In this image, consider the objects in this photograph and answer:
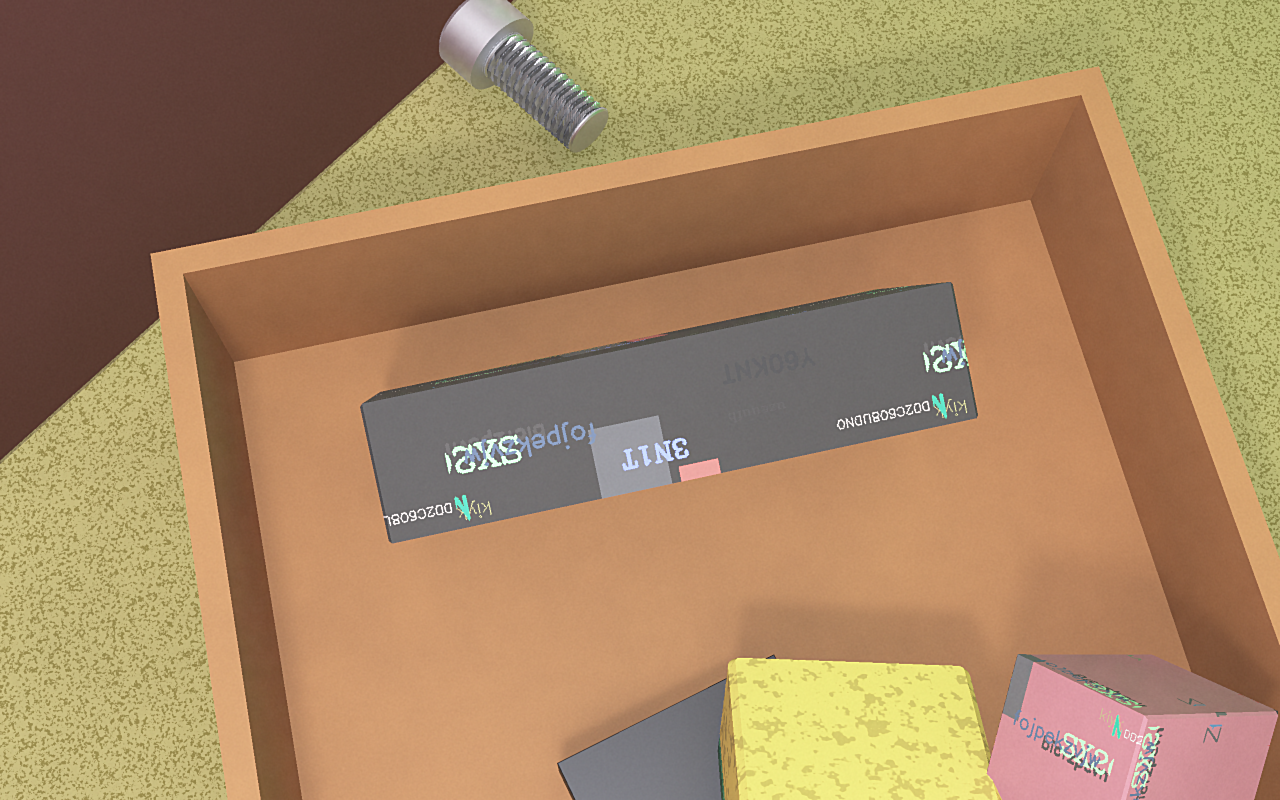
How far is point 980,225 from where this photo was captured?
1.977 ft

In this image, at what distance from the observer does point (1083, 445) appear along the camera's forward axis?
57.4 cm

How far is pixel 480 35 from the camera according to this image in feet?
1.957

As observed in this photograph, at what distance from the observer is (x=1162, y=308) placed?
51.3cm

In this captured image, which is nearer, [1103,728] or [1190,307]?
[1103,728]

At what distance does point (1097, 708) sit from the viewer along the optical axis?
437mm

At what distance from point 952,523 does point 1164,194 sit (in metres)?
0.149

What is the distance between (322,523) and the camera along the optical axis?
0.563 metres

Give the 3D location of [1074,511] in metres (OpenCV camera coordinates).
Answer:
(0.143, 0.037, 0.566)

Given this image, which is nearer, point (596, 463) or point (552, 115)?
point (596, 463)

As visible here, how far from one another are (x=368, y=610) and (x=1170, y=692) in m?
0.248

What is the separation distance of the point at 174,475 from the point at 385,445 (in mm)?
130

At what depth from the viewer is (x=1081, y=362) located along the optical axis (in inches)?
23.02

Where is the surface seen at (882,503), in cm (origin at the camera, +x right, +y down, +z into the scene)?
(8.0, 3.4, 56.7)

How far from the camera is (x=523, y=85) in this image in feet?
1.968

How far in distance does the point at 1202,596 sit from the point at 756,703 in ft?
0.488

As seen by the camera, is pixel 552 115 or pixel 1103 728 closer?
pixel 1103 728

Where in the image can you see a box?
(667,408)
